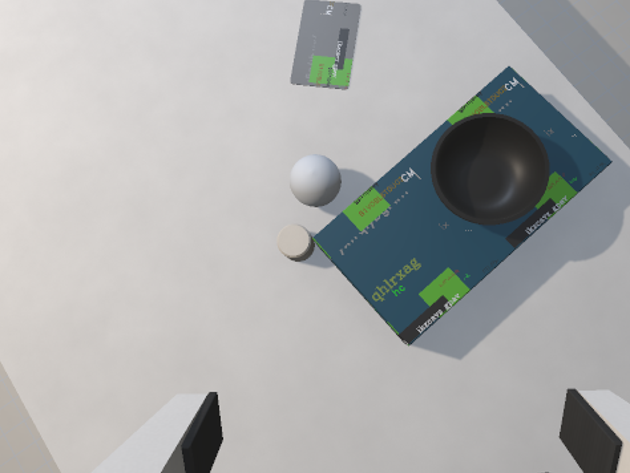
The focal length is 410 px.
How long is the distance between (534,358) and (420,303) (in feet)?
0.37

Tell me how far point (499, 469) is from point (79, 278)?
1.272 feet

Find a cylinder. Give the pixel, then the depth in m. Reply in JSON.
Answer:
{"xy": [295, 242], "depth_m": 0.336}

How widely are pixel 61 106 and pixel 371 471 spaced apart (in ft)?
1.41

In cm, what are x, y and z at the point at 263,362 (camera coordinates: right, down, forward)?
(-4.1, 10.6, 34.5)

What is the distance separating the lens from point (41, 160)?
1.347ft

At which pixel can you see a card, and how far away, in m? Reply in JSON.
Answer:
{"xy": [326, 44], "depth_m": 0.395}

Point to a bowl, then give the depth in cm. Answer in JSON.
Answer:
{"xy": [489, 169], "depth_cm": 30.7}

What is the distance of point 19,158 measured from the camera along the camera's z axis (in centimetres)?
41.4

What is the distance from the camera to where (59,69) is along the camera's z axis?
428 millimetres

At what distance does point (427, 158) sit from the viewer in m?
0.32

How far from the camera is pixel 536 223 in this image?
0.30 meters

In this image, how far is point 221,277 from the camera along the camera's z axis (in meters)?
0.36

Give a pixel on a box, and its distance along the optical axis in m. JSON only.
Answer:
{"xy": [432, 243], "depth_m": 0.305}

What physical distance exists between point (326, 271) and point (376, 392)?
108 mm

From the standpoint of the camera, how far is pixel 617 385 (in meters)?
0.30

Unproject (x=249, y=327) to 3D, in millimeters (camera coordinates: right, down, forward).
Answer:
(-54, 78, 352)

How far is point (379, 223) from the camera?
314mm

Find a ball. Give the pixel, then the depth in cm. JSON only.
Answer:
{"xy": [315, 181], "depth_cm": 32.7}
